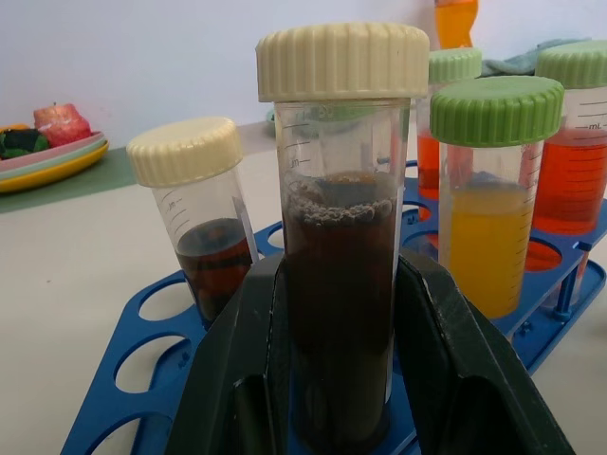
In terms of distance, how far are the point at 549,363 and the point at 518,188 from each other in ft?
0.326

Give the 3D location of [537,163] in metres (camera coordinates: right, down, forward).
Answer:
(0.067, -0.019, 0.106)

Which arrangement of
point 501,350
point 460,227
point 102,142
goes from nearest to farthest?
1. point 501,350
2. point 460,227
3. point 102,142

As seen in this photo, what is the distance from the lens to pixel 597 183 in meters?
0.155

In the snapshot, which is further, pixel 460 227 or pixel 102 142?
pixel 102 142

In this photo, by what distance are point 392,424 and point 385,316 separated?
3.5 centimetres

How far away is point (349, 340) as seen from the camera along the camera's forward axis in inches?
3.10

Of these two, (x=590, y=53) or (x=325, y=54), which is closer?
(x=325, y=54)

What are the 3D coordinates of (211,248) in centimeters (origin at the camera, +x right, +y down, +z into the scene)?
(-3.1, 0.6, 12.8)

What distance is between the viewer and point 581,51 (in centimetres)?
13.6

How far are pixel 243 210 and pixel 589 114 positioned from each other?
13.6cm

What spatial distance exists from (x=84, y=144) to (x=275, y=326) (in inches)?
21.81

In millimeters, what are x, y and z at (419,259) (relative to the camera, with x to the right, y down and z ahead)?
(26, 6, 83)

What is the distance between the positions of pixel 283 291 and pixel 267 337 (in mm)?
23

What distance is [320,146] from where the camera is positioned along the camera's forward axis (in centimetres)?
7.0

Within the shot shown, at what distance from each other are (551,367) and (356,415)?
4.75 inches

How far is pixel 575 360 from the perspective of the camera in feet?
0.525

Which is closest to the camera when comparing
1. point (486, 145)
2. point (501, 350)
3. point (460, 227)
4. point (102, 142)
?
point (501, 350)

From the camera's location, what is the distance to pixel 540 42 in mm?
663

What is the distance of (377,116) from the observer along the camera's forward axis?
6.8cm

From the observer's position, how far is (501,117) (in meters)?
0.095

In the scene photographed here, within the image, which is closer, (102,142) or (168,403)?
(168,403)

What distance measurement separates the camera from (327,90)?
63 millimetres
